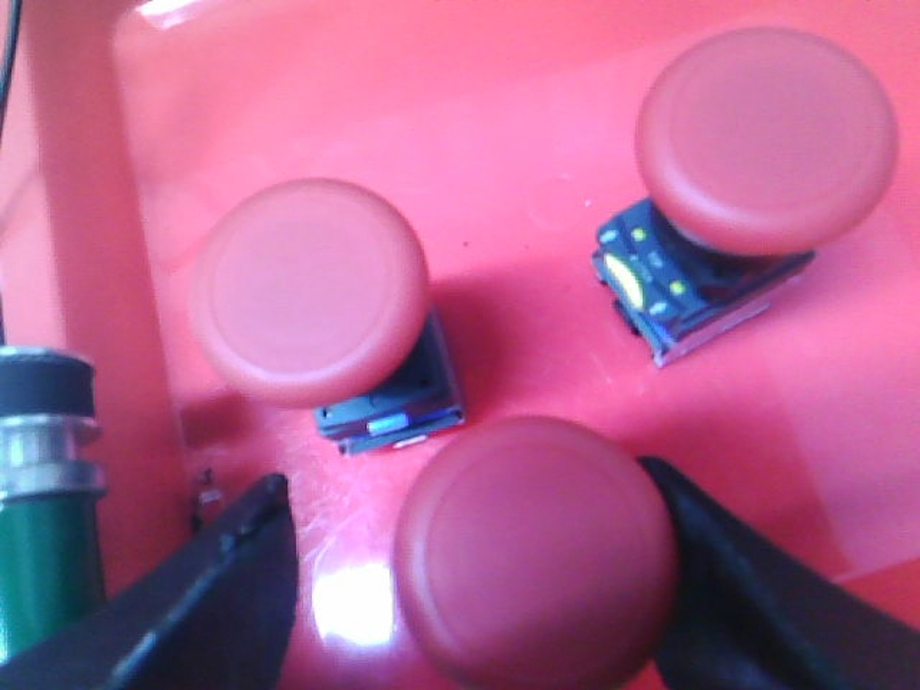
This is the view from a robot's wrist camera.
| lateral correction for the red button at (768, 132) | Right: 1.8 in |
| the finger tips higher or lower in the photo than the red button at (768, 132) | Lower |
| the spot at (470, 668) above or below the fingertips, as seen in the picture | Below |
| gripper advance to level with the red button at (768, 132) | 0.6 in |
